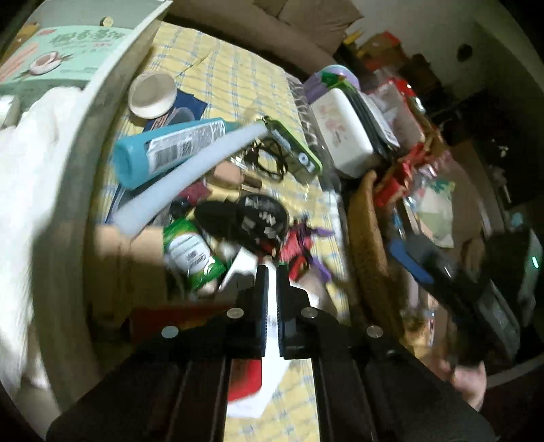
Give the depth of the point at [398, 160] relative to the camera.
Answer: 30.9 cm
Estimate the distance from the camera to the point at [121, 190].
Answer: 13.2 cm
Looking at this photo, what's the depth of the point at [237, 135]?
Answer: 20.6 cm
